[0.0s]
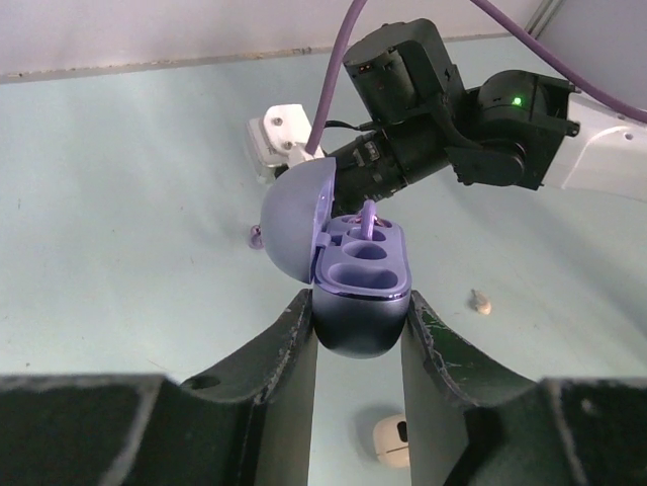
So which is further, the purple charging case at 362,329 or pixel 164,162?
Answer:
Pixel 164,162.
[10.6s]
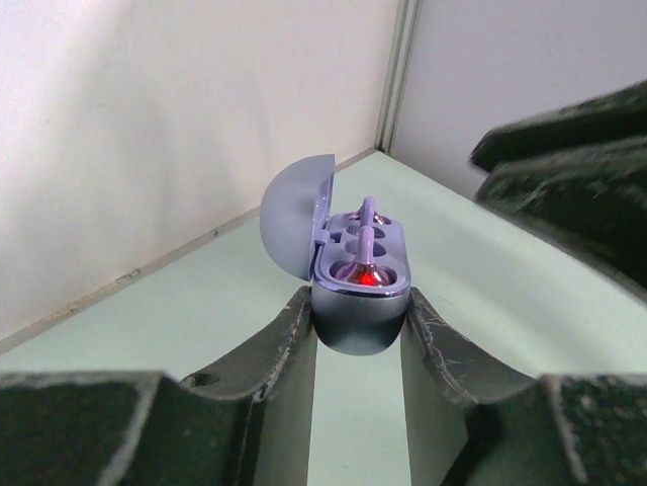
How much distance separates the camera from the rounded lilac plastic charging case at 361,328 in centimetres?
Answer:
10.6 centimetres.
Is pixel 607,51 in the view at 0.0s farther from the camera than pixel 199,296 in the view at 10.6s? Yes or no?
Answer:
Yes.
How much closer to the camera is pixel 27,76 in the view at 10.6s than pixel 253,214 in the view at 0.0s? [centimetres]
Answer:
10.0 centimetres.
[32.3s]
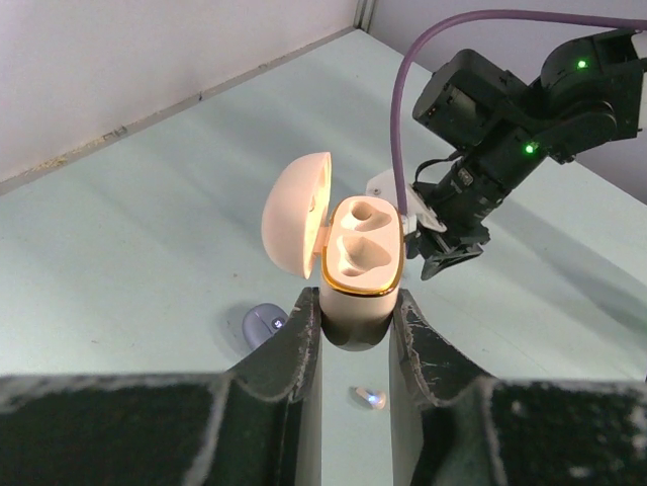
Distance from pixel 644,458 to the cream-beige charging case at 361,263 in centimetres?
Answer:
9.3 centimetres.
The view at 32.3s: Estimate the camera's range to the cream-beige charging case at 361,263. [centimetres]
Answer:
12.0 centimetres.
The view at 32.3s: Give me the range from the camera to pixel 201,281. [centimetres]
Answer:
48.2 centimetres.
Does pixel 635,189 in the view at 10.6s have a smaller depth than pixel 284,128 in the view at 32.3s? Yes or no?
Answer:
Yes.
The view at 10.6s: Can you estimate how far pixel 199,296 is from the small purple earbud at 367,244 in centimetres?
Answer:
50.5 centimetres.
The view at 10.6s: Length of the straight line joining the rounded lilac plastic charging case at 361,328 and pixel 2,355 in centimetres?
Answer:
55.4 centimetres.
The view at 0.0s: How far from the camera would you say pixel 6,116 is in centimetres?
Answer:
51.6 centimetres.
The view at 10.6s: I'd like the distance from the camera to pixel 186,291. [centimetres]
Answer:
59.5 centimetres.
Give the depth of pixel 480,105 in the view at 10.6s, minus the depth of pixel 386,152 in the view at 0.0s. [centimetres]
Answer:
39.4 centimetres.
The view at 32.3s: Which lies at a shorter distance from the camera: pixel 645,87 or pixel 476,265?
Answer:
Pixel 645,87.
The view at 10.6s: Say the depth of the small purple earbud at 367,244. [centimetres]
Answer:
11.9 centimetres.
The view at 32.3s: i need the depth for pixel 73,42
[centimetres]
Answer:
49.4 centimetres.
